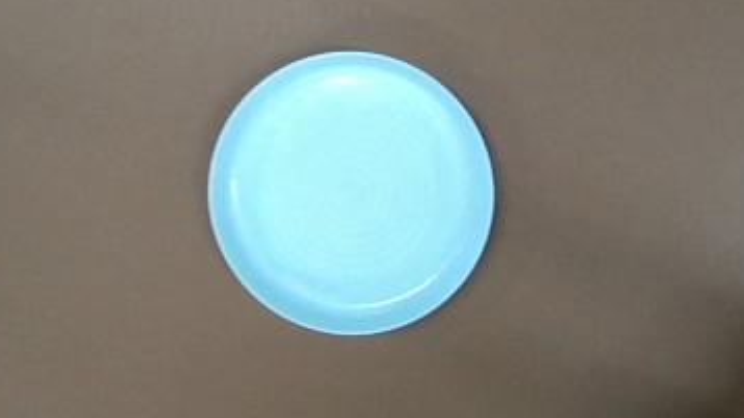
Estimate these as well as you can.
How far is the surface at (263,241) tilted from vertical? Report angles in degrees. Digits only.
84
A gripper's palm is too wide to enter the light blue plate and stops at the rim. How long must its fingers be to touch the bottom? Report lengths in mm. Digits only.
10
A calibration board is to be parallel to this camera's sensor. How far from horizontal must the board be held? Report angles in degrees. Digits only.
9
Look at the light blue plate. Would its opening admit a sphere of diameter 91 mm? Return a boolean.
True
